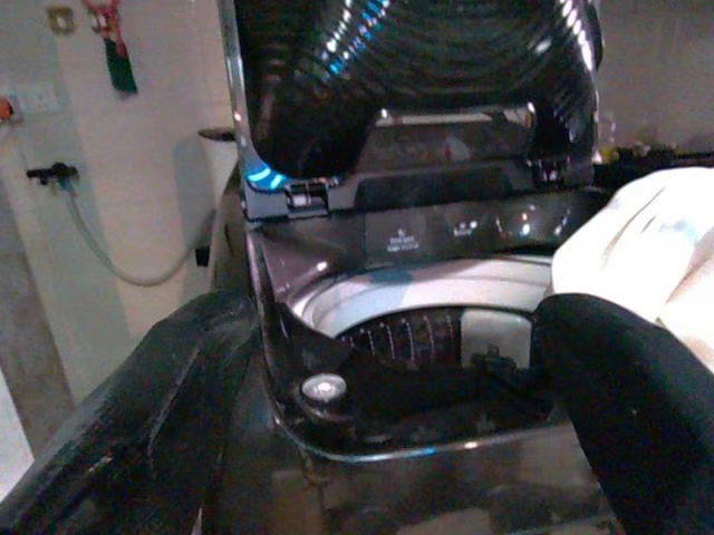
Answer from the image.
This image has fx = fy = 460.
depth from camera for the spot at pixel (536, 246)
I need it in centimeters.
63.4 cm
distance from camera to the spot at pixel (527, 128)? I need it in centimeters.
56.0 cm
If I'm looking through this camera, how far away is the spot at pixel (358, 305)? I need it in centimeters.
64.4 cm
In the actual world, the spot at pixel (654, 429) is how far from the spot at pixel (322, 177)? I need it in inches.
19.1 in
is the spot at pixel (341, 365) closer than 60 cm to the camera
yes
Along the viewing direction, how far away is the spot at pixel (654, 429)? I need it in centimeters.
6.7 cm
